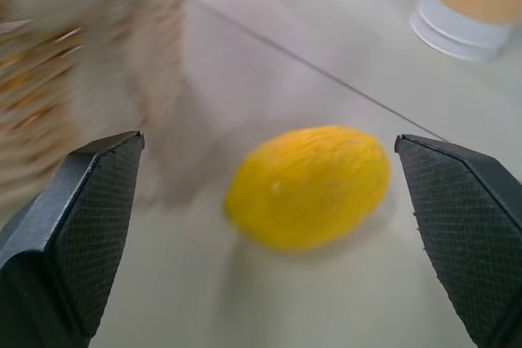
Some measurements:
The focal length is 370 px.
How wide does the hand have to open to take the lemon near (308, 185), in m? Approximately 0.049 m.
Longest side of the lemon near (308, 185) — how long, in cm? 7.1 cm, roughly.
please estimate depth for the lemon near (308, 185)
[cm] The lemon near (308, 185) sits about 14.2 cm away.
